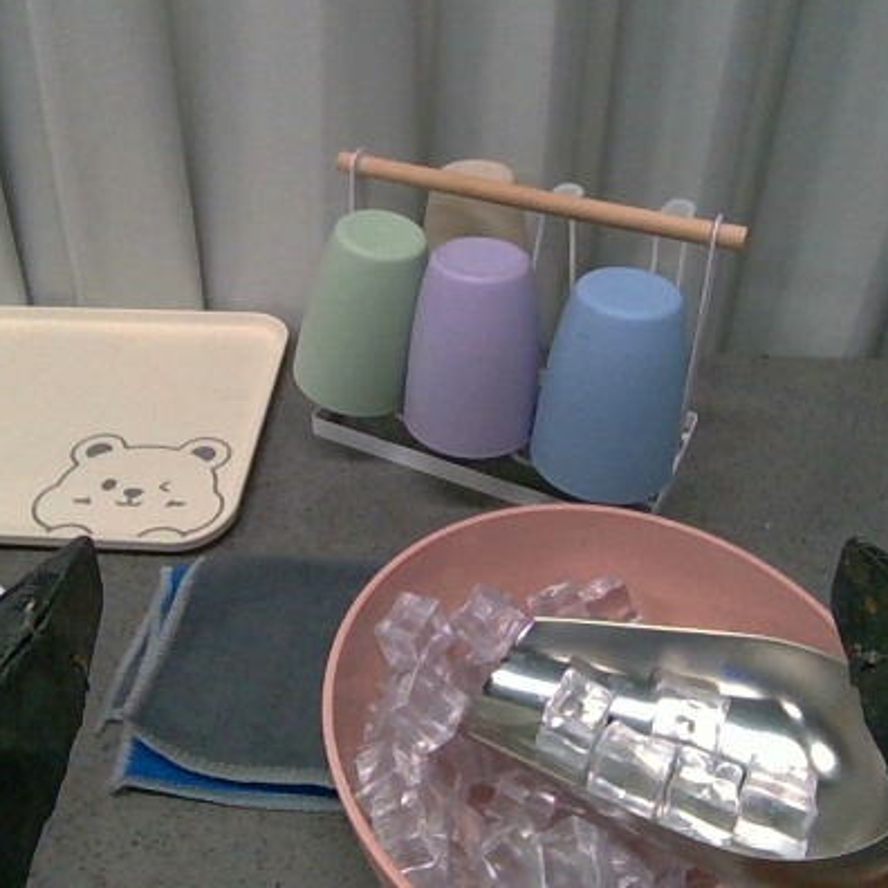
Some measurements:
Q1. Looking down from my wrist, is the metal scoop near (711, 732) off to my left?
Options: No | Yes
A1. No

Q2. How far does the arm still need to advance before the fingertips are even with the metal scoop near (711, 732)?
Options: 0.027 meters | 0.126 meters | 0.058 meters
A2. 0.126 meters

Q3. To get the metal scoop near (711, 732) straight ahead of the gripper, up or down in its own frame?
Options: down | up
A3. down

